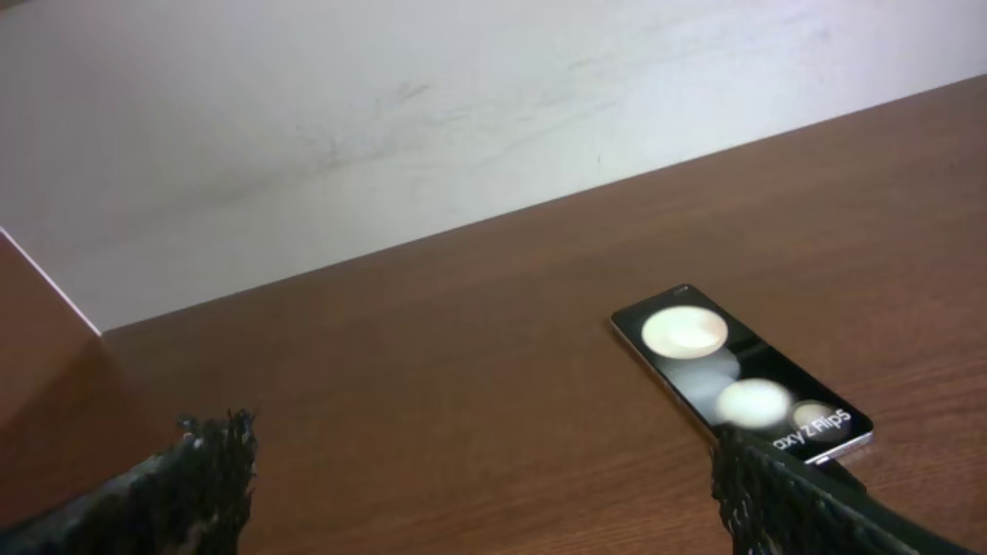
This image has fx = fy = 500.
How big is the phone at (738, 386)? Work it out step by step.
Actual size ≈ 16.9 cm
Edge pixels: (631, 306), (833, 457)
Apparent size = √((833 - 631)² + (457 - 306)²) = 252 px
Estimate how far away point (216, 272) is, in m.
0.648
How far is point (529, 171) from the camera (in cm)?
60.5
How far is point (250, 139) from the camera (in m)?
0.569
